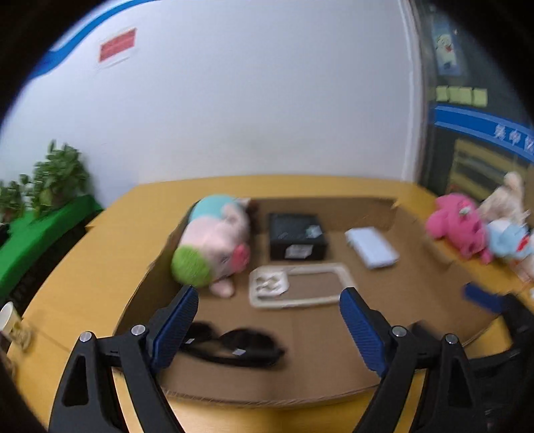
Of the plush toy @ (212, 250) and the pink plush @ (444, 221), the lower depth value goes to the plush toy.
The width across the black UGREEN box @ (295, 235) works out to 0.097 m.
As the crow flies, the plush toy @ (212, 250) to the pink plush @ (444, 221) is 0.554 m.
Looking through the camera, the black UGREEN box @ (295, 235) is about 0.351 m away.
